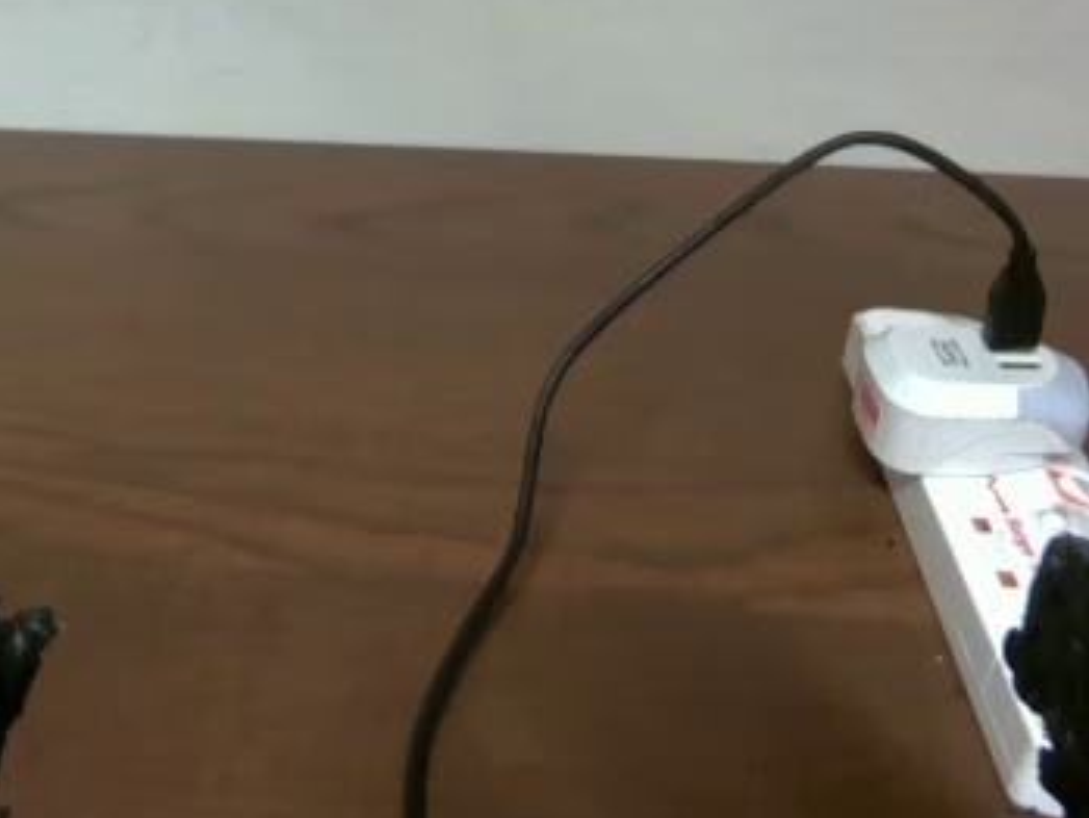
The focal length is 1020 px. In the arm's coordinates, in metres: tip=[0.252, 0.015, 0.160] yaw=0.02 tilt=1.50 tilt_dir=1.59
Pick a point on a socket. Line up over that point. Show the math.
Socket: at (993, 510)
Where the gripper would land: below the image
Error right in the image ≈ 0.160 m
Error up in the image ≈ 0.178 m
Image right, in the arm's axes = (cos(yaw), sin(yaw)) = (cos(0.02), sin(0.02)) = (1.000, 0.020)
Image up, in the arm's axes = (-sin(yaw), cos(yaw)) = (-0.020, 1.000)
Move = error right × image right + error up × image up = 0.160 × (1.000, 0.020) + 0.178 × (-0.020, 1.000) = (0.156, 0.181) m
Goal = tip + move = (0.252, 0.015) + (0.156, 0.181) = (0.408, 0.196) m
Distance to move = √(0.156² + 0.181²) = 0.239 m
Lined up before moving (within 0.02 m)? 0.239 ≥ 0.02, so no
